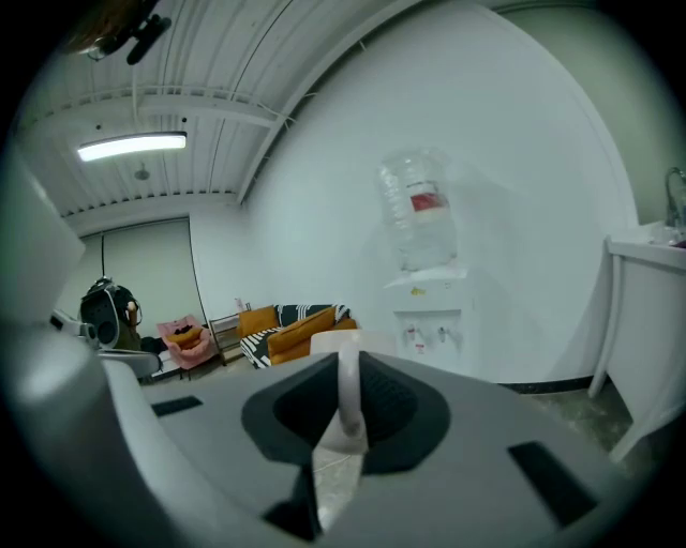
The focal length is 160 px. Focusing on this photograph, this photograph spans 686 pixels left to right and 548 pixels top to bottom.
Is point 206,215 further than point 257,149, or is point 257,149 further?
point 206,215

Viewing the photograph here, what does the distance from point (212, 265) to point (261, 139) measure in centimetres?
208.1

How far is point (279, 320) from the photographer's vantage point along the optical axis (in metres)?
2.15

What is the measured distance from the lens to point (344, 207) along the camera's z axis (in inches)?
44.54

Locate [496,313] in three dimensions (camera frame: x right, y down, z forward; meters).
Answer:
(0.714, 0.196, 0.607)

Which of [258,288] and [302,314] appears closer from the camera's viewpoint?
[302,314]

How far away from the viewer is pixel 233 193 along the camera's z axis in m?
2.58

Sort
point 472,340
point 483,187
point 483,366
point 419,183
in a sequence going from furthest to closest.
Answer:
point 483,366, point 483,187, point 419,183, point 472,340

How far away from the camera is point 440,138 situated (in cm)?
61.9

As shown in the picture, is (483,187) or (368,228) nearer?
(483,187)

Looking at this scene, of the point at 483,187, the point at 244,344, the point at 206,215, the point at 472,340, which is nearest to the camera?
the point at 472,340

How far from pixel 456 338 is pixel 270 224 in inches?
90.33

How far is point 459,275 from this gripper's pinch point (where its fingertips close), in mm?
476

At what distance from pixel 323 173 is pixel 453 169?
99.2cm

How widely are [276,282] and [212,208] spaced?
193.4 cm

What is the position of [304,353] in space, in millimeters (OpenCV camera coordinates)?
(-269, 501, 918)

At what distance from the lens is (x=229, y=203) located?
252.7 cm

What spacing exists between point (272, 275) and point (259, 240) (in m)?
0.67

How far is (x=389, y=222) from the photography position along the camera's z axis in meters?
0.61

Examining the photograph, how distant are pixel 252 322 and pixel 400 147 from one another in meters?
2.44

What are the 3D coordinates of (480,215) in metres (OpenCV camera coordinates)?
(0.604, -0.262, 0.597)

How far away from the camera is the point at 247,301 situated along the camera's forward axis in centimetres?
246.4

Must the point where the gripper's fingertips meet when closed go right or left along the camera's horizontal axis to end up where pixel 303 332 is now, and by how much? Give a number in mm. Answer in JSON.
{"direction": "left", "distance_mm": 277}

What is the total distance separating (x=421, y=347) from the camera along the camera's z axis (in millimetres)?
565

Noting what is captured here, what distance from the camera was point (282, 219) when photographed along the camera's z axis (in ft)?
5.89

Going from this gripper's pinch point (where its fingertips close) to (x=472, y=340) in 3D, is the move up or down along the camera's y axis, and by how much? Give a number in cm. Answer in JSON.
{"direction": "down", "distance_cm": 16.5}

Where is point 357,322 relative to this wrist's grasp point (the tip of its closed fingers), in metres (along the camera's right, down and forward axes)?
(0.077, 0.347, 1.150)
